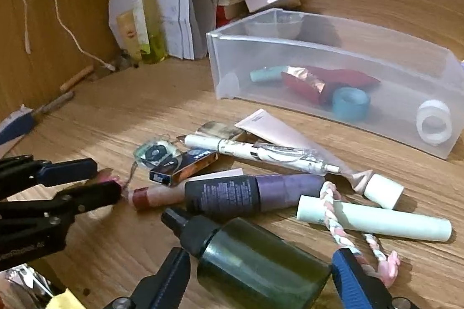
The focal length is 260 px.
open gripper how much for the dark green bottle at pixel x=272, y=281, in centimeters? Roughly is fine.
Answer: Approximately 4 cm.
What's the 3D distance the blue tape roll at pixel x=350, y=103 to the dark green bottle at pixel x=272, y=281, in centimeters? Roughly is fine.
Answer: Around 18 cm.
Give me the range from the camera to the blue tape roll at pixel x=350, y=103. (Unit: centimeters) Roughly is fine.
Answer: I'd say 21 cm.
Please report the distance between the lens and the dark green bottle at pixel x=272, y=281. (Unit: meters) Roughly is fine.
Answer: Roughly 0.10 m.
